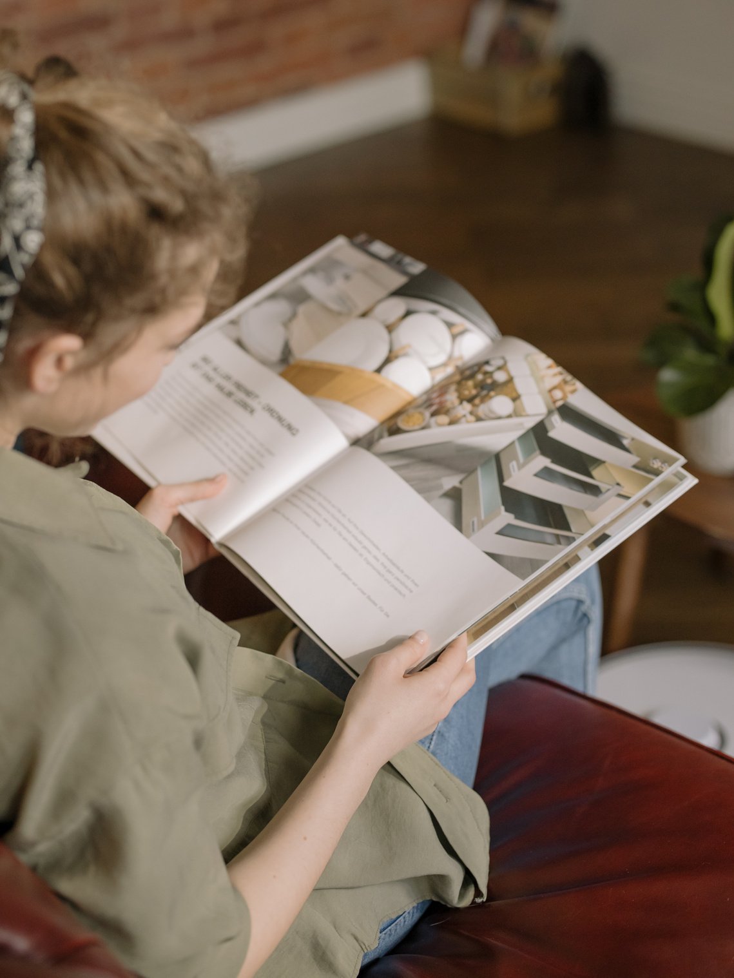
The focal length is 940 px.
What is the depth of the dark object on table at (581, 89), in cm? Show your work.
Edges: (584, 46), (584, 131)
True span: about 27.5 cm
Span in pixels = 131 - 46 = 85 px
Distance from the camera = focal length * true span / span in pixels = 940 * 27.5 / 85 = 304.1 cm
